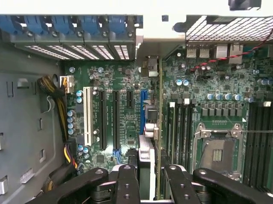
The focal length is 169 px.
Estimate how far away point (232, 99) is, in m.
0.251
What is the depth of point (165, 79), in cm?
24.8
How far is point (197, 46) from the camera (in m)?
0.228
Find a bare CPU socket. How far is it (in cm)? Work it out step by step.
Pixel: (217, 153)
Endpoints: (192, 150), (241, 151)
Span in pixels = √((241 - 192)² + (151 - 150)²) = 49 px
Actual span ≈ 7.7 cm
Distance = focal length × actual span / span in pixels = 169 × 7.7 / 49 = 26.6 cm
